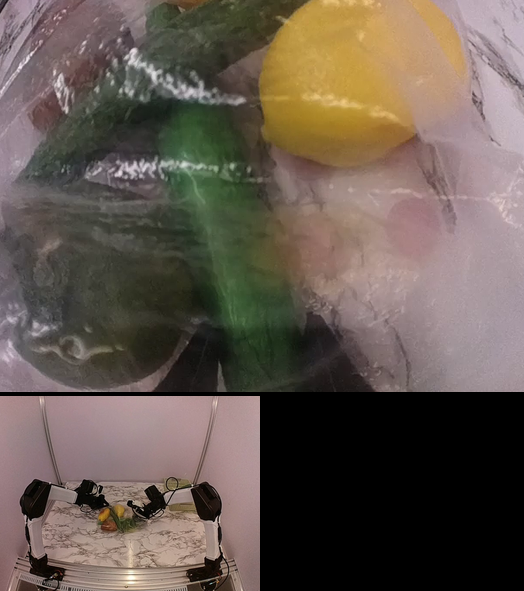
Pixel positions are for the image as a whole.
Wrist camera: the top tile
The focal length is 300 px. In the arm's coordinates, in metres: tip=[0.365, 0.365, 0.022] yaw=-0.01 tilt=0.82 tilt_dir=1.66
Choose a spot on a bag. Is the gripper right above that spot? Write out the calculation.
Bag: at (467, 263)
Going straight down, the gripper lands at: (256, 333)
Error right in the image ≈ 0.090 m
Error up in the image ≈ 0.018 m
Image right, in the arm's axes = (cos(yaw), sin(yaw)) = (cos(-0.01), sin(-0.01)) = (1.000, -0.010)
Image up, in the arm's axes = (-sin(yaw), cos(yaw)) = (0.010, 1.000)
Move = error right × image right + error up × image up = 0.090 × (1.000, -0.010) + 0.018 × (0.010, 1.000) = (0.090, 0.017) m
Target = tip + move = (0.365, 0.365) + (0.090, 0.017) = (0.455, 0.382) m
Distance to move = √(0.090² + 0.017²) = 0.092 m
Lined up (within 0.02 m)? 0.092 ≥ 0.02, so no
